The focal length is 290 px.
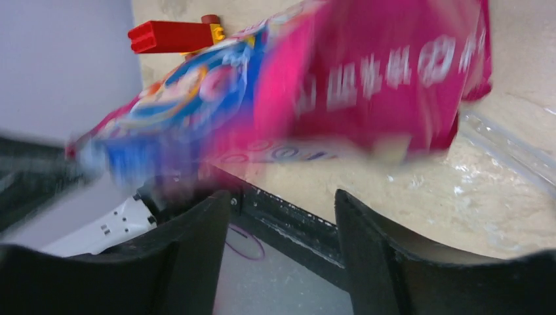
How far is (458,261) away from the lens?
0.06m

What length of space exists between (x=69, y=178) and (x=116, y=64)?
61.8cm

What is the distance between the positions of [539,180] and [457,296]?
1.037 ft

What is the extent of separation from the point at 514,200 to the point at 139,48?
493 mm

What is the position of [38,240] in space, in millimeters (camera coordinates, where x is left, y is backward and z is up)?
(552, -633, -178)

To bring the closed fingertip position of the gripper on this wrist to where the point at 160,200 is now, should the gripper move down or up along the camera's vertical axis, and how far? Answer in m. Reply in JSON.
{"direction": "down", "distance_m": 0.041}

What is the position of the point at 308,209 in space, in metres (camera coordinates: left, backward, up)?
(-0.041, -0.471, -0.079)

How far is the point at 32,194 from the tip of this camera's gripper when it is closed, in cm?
13.1

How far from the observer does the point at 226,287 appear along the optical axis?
0.71m

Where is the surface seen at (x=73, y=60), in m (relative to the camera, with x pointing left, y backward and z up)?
(0.437, -0.584, 0.209)

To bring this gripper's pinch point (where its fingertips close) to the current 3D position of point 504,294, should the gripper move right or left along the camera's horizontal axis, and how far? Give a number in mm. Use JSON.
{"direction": "right", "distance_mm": 32}

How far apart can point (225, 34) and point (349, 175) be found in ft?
0.93

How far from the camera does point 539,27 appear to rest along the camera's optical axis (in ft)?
0.80

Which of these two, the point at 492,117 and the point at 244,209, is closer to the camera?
the point at 492,117

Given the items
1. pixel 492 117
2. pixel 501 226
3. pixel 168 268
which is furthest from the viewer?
pixel 501 226

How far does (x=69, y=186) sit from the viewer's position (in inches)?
6.04

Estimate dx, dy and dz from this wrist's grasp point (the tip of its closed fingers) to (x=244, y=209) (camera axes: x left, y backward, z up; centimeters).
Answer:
(7.6, -41.7, -6.9)

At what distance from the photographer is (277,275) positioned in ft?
1.86

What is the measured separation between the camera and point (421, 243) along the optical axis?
83 millimetres

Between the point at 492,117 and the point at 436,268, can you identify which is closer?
the point at 436,268

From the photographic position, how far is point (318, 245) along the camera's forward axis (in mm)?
478

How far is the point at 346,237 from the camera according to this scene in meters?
0.12

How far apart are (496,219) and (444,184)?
0.06 metres

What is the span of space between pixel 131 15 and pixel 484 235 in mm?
762

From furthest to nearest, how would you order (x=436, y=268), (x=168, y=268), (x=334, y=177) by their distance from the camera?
1. (x=334, y=177)
2. (x=168, y=268)
3. (x=436, y=268)

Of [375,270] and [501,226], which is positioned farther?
[501,226]

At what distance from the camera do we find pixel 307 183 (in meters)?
0.45
